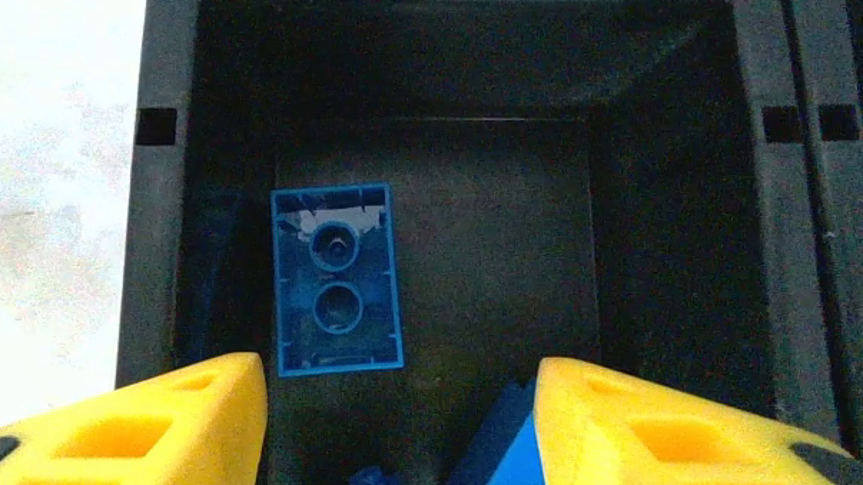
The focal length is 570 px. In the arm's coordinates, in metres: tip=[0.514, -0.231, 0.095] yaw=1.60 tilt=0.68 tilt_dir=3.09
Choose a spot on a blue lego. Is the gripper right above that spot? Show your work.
Blue lego: pixel (337, 292)
Going straight down, the gripper lands at: (387, 359)
Offset right in the image ≈ -0.014 m
Offset up in the image ≈ 0.016 m
Image right, in the arm's axes = (cos(yaw), sin(yaw)) = (cos(1.60), sin(1.60)) = (-0.029, 1.000)
Image up, in the arm's axes = (-sin(yaw), cos(yaw)) = (-1.000, -0.029)
Move = offset right · image right + offset up · image up = -0.014 · (-0.029, 1.000) + 0.016 · (-1.000, -0.029) = (-0.016, -0.014) m
Target = tip + move = (0.514, -0.231) + (-0.016, -0.014) = (0.498, -0.245) m
Length of the move = √((-0.016)² + (-0.014)²) = 0.021 m
Lined up (within 0.02 m)? 0.021 ≥ 0.02, so no
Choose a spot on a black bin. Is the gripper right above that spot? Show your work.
Black bin: pixel (578, 123)
Going straight down, the gripper lands at: (387, 359)
Offset right in the image ≈ 0.060 m
Offset up in the image ≈ 0.069 m
Image right, in the arm's axes = (cos(yaw), sin(yaw)) = (cos(1.60), sin(1.60)) = (-0.029, 1.000)
Image up, in the arm's axes = (-sin(yaw), cos(yaw)) = (-1.000, -0.029)
Move = offset right · image right + offset up · image up = 0.060 · (-0.029, 1.000) + 0.069 · (-1.000, -0.029) = (-0.071, 0.058) m
Target = tip + move = (0.514, -0.231) + (-0.071, 0.058) = (0.443, -0.173) m
Length of the move = √((-0.071)² + 0.058²) = 0.092 m
Lined up (within 0.02 m)? 0.092 ≥ 0.02, so no
